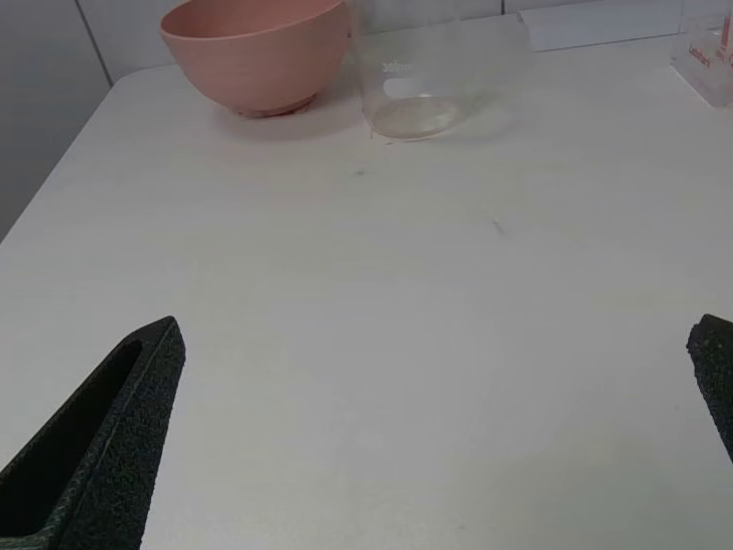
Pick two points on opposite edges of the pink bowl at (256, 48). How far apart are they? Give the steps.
Physical size: about 12.3 cm
Edges: (174, 58), (341, 58)
Size in pixels = 341 - 174 = 167 px
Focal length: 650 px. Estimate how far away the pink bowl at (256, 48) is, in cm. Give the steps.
Depth = focal length * physical size / size in pixels = 650 * 12.3 / 167 = 47.9 cm
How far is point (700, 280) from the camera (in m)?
0.310
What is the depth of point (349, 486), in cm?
25.5
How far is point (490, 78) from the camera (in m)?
0.493
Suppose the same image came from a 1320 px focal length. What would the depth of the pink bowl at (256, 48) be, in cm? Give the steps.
Depth = focal length * physical size / size in pixels = 1320 * 12.3 / 167 = 97.2 cm
